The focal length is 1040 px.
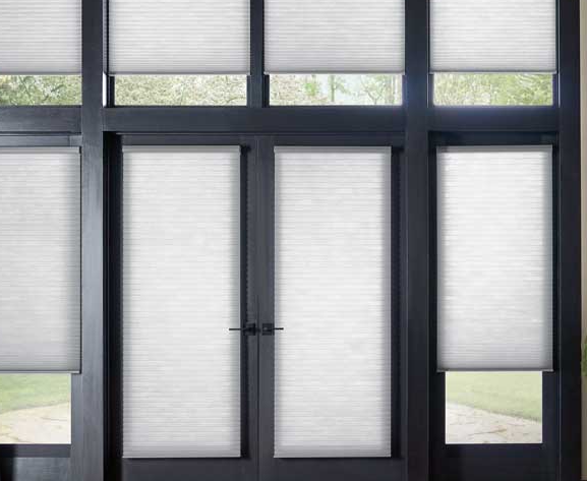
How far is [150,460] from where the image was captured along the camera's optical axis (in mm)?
6367

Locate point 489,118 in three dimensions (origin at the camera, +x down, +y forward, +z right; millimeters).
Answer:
(-739, 6322, 1186)

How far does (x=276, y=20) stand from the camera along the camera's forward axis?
6.36 m

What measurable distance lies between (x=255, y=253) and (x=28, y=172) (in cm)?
149

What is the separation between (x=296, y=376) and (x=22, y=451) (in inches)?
68.9

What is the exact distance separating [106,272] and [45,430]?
1071mm

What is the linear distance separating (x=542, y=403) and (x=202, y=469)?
211 centimetres

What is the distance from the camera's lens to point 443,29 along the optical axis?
640cm

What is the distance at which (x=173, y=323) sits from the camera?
6.36 metres

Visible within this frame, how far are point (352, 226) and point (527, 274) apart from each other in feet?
3.59

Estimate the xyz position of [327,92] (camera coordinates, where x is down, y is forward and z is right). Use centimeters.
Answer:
(-92, 645, 21)

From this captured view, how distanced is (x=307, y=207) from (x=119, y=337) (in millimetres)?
1398

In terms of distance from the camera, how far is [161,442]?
6.36 metres

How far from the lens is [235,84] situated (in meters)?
6.45

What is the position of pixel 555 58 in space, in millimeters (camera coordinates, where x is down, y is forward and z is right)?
(-1115, 6399, 1605)

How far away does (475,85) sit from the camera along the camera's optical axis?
6498 mm

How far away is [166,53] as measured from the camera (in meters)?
6.36

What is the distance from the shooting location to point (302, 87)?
644 cm
